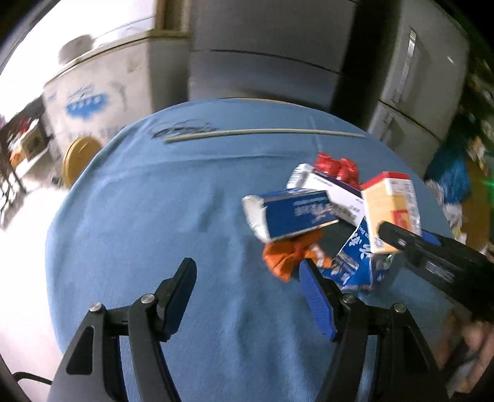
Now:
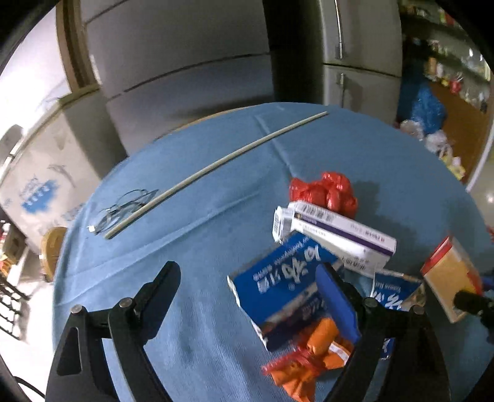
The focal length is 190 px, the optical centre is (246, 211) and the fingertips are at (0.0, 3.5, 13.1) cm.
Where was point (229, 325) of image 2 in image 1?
[245, 219]
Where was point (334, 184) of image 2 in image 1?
[348, 166]
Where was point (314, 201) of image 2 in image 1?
[330, 168]
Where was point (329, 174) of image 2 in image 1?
[347, 159]
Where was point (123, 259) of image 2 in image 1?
[175, 156]
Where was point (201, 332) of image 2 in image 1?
[221, 217]
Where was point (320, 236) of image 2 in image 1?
[326, 187]
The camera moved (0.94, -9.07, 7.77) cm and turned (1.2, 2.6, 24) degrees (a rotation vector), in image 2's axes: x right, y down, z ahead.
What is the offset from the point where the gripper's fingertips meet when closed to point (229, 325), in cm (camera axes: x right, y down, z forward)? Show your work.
Match in image 1: (245, 219)
Lens distortion: too large to triangulate
Depth ≈ 15.0 cm
Right of the camera ≈ -1.5 cm
Down from the camera ≈ 10.3 cm
From the fingertips = (right, down, depth) - fingertips = (-1.5, 10.3, 15.0) - (0.0, 3.5, 13.1) = (-1.5, 6.8, 1.9) cm
Would the fingertips close on that exact spot? no
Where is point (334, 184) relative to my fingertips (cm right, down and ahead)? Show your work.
Match in image 1: (348, 166)
Lens distortion: too large to triangulate
Depth ≈ 18.7 cm
Right of the camera ≈ 9.5 cm
Down from the camera ≈ -2.9 cm
From the fingertips = (right, down, depth) - fingertips = (9.5, -2.9, 18.7) - (0.0, 3.5, 13.1) = (9.5, -6.4, 5.6) cm
Would the fingertips close on that exact spot? no
